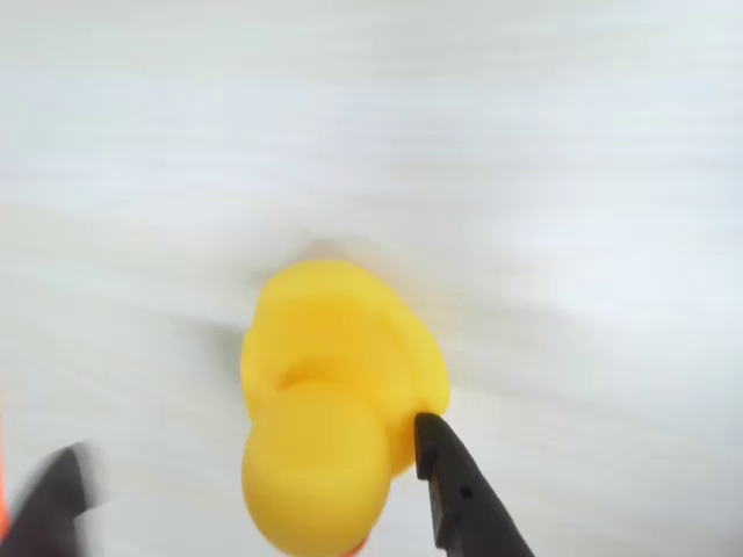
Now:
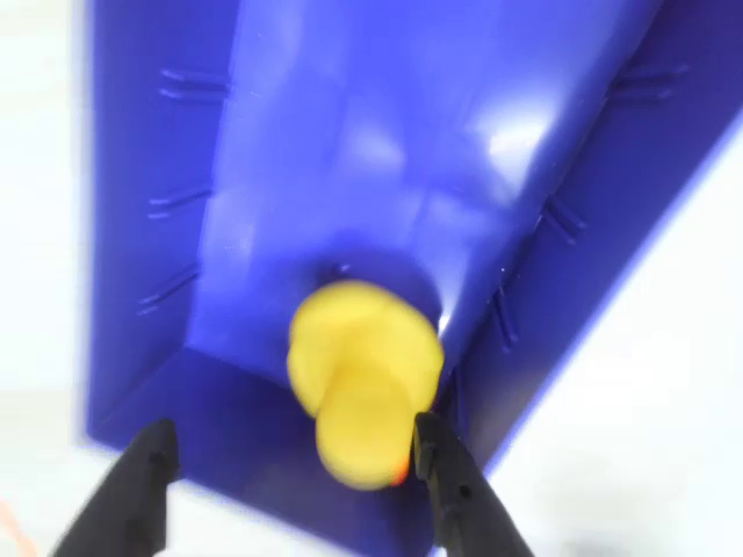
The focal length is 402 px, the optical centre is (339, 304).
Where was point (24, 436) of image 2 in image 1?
out of view
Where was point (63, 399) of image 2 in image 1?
out of view
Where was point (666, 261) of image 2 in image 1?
out of view
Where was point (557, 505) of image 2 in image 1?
out of view
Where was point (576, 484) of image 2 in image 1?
out of view
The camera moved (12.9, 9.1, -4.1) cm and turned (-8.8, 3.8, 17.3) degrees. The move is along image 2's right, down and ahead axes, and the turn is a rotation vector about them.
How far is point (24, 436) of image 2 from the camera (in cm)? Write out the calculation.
In image 1: out of view, so can't triangulate
Depth by eye: about 23.3 cm
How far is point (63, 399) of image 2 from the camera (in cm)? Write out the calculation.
In image 1: out of view, so can't triangulate
Depth by eye: about 22.2 cm
